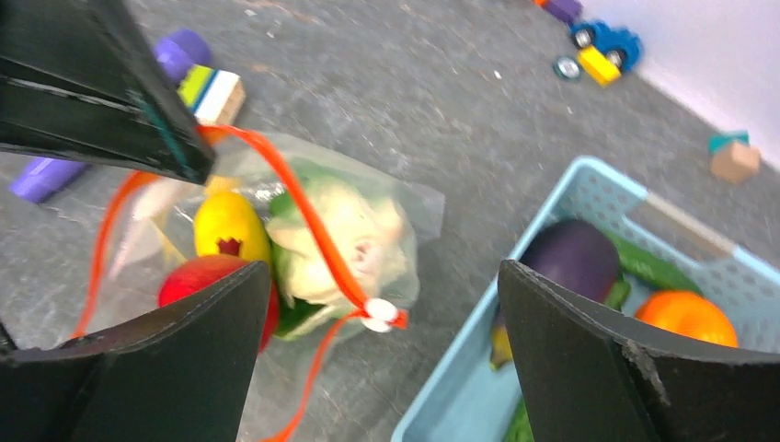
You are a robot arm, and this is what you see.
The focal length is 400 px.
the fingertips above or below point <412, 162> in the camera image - below
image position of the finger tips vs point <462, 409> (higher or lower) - higher
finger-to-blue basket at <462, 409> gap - 9.4 inches
